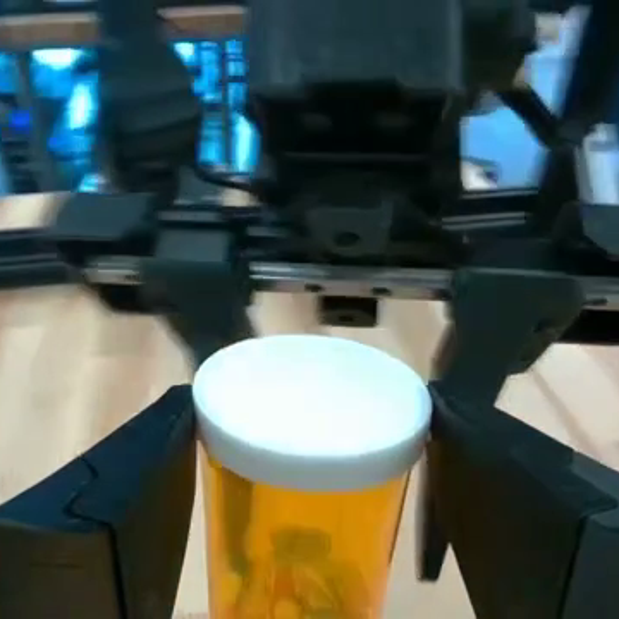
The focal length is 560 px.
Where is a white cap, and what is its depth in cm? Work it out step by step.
Pixel: (312, 403)
Edge pixels: (198, 412), (430, 412)
Apparent size = 430 - 198 = 232 px
True size ≈ 4.0 cm
Depth = focal length · true size / apparent size = 560 · 4.0 / 232 = 9.7 cm
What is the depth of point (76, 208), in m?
0.16
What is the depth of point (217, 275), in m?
0.15
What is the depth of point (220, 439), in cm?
9.2
